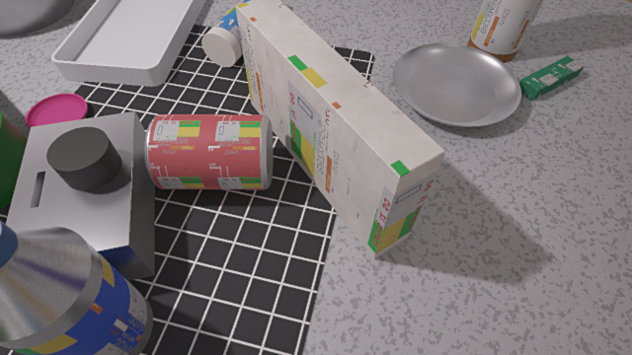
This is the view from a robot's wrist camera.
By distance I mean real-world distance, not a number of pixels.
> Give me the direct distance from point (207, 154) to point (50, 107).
Approximately 261 millimeters
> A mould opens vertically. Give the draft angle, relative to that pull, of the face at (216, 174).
Approximately 17°
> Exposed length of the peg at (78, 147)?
Approximately 28 millimeters
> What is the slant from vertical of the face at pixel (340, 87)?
Approximately 90°
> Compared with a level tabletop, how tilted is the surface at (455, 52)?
Approximately 39°
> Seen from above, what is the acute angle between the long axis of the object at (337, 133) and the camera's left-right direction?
Approximately 57°
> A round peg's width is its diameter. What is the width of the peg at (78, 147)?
Approximately 48 millimeters
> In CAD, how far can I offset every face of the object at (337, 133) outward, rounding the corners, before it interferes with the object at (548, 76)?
Approximately 259 millimeters
